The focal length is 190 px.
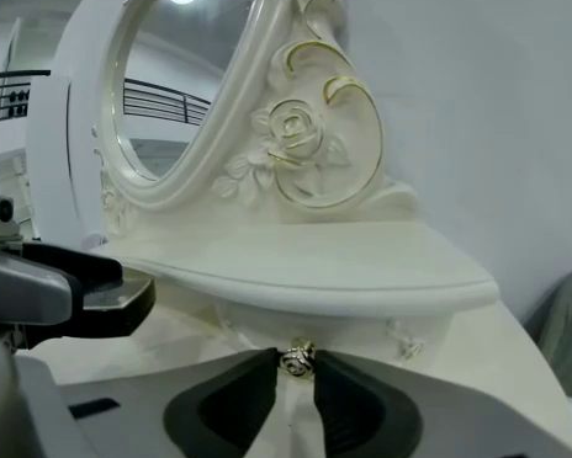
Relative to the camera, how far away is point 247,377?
0.216ft

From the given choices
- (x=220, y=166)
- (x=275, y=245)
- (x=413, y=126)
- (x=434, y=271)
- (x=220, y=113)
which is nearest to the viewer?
(x=434, y=271)

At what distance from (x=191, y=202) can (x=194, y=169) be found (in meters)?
0.055

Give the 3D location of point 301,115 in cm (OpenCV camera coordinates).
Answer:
(1.3, -10.9, 16.7)

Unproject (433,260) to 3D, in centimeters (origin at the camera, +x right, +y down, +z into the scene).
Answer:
(7.5, 1.4, 7.7)

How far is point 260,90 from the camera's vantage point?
0.625ft

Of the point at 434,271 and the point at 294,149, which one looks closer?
the point at 434,271

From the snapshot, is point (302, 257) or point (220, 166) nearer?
point (302, 257)

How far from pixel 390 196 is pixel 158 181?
0.333 m

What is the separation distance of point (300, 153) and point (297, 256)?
112 mm

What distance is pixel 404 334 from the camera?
2.94 inches

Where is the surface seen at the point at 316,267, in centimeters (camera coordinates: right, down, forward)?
(1.5, 1.9, 8.9)

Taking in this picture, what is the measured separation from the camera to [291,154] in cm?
17.8

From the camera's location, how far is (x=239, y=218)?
9.71 inches

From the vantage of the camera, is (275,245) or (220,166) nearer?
(275,245)

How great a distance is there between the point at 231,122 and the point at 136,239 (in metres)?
0.354

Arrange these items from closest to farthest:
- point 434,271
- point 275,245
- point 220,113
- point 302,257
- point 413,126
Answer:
point 434,271 → point 302,257 → point 275,245 → point 413,126 → point 220,113

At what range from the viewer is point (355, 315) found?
2.50 inches

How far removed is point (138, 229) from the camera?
0.364m

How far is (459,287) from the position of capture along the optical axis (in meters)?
0.054

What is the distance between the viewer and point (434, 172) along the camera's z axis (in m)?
0.171

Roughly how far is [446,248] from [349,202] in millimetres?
102

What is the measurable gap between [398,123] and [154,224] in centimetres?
42.1
